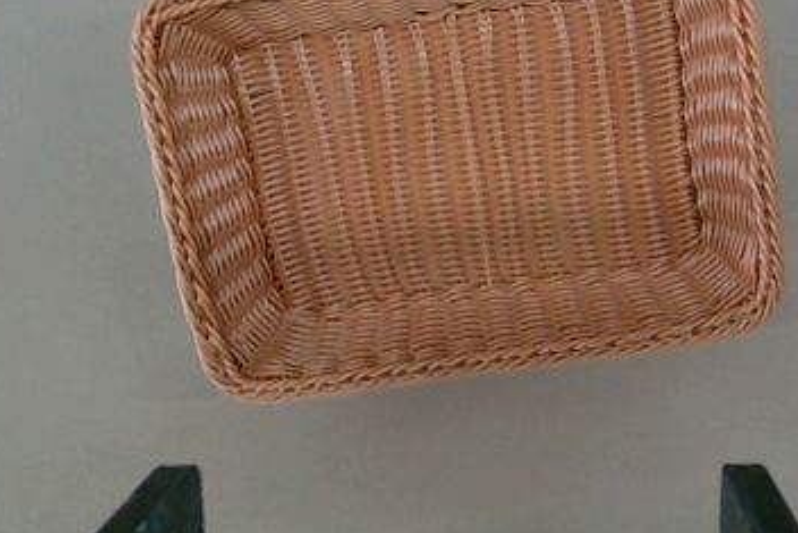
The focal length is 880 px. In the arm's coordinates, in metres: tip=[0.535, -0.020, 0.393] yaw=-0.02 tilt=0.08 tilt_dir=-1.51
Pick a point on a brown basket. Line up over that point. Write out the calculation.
Brown basket: at (468, 361)
Spot straight below the gripper: (498, 148)
Offset right in the image: about -0.020 m
Offset up in the image: about -0.115 m
Image right, in the arm's axes = (cos(yaw), sin(yaw)) = (cos(-0.02), sin(-0.02)) = (1.000, -0.020)
Image up, in the arm's axes = (-sin(yaw), cos(yaw)) = (0.020, 1.000)
Move = offset right * image right + offset up * image up = -0.020 * (1.000, -0.020) + (-0.115) * (0.020, 1.000) = (-0.022, -0.115) m
New position = tip + move = (0.535, -0.020) + (-0.022, -0.115) = (0.513, -0.135) m
Distance to move = sqrt((-0.022)^2 + (-0.115)^2) = 0.117 m
Already lined up (within 0.02 m)? 0.117 >= 0.02, so no
